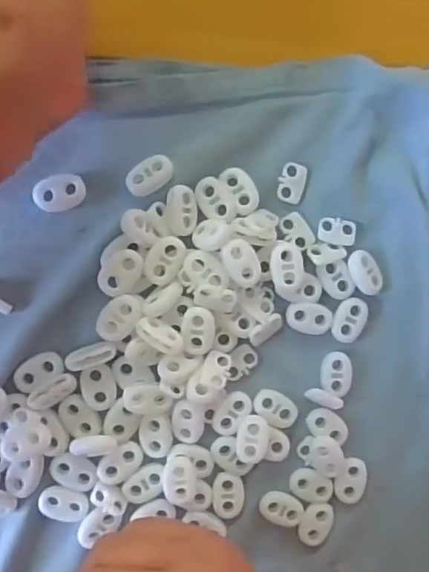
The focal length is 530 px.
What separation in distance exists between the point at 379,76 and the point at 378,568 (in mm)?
241

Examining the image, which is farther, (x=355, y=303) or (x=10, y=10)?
(x=355, y=303)

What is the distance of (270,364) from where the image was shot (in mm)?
253

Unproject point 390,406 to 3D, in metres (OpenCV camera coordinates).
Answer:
(0.089, 0.061, 0.256)

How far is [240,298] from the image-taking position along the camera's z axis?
246mm

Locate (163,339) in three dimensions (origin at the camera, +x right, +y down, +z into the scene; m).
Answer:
(-0.021, 0.024, 0.235)

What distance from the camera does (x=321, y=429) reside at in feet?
0.822

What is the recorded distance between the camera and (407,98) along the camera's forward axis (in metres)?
0.243

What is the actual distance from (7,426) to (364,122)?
0.214 meters

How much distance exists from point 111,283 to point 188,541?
0.376 feet

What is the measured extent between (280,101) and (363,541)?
219mm

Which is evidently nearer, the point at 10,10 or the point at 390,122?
the point at 10,10

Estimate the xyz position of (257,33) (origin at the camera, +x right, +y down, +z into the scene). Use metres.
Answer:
(0.022, -0.117, 0.256)

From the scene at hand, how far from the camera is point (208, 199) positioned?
9.69 inches

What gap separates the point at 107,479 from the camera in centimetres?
24.8

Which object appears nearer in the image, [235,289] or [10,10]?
[10,10]

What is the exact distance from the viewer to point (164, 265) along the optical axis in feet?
0.790

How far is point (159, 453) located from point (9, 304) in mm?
97

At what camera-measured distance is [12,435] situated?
0.242 metres

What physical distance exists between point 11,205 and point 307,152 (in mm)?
137

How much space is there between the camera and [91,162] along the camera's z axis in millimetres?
252
